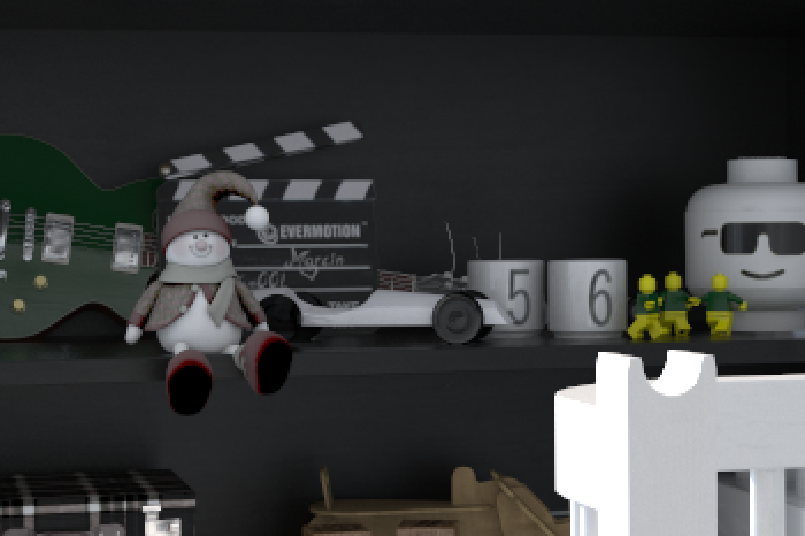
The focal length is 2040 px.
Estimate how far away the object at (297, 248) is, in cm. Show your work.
Edge pixels: (154, 214), (376, 214)
Actual size ≈ 20.1 cm
Apparent size = 376 − 154 = 222 px
Distance = focal length × actual size ÷ apparent size = 2040 × 20.1 ÷ 222 = 184.7 cm
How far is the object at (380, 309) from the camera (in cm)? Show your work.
Edge pixels: (265, 313), (507, 319)
Actual size ≈ 20.5 cm
Apparent size = √((507 − 265)² + (319 − 313)²) = 242 px
Distance = focal length × actual size ÷ apparent size = 2040 × 20.5 ÷ 242 = 172.8 cm
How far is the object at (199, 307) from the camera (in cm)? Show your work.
Edge pixels: (200, 175), (199, 412)
Actual size ≈ 18.3 cm
Apparent size = √((200 − 199)² + (412 − 175)²) = 237 px
Distance = focal length × actual size ÷ apparent size = 2040 × 18.3 ÷ 237 = 157.5 cm
